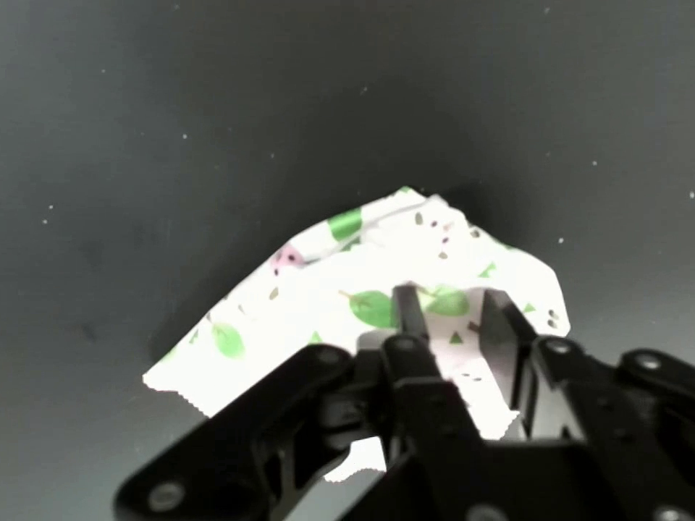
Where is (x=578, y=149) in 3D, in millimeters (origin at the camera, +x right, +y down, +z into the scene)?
(77, -37, 177)

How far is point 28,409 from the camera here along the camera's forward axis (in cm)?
25.2

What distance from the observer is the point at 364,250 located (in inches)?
6.84

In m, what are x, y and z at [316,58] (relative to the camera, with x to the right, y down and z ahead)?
(-0.009, -0.062, 0.163)

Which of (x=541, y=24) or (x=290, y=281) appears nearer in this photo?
(x=541, y=24)

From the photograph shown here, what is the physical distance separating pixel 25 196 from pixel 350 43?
4.96 inches

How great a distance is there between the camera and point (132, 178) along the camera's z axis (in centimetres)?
18.6

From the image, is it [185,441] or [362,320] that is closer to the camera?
[185,441]

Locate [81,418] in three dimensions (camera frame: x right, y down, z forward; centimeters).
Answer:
(-12.6, 7.5, 25.5)

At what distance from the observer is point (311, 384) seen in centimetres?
11.0

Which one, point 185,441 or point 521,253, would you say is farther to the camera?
point 521,253

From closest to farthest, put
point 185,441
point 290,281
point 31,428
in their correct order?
point 185,441 < point 290,281 < point 31,428

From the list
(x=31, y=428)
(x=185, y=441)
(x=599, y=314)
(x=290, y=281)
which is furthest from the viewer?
(x=31, y=428)

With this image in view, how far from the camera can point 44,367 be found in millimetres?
237

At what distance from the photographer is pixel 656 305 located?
213 millimetres

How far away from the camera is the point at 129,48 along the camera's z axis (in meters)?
0.163

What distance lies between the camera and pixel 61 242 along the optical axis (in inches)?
7.91

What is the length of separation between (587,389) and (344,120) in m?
0.111

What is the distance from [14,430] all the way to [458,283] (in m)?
0.230

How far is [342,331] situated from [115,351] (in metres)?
0.111

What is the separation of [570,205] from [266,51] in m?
0.116

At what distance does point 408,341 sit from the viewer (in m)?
0.127

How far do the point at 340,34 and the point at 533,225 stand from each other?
95 mm
